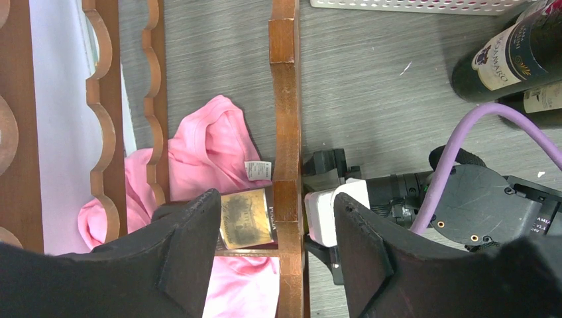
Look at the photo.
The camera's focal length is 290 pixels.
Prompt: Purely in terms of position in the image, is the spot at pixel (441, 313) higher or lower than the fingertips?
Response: lower

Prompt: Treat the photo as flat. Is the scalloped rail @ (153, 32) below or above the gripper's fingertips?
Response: above

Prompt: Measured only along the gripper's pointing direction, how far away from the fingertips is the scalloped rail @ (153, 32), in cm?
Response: 32.4

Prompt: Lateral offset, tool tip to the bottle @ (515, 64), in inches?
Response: 9.4 right

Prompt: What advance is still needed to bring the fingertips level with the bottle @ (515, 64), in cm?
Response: 17.4

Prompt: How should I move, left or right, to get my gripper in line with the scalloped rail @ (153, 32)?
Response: left

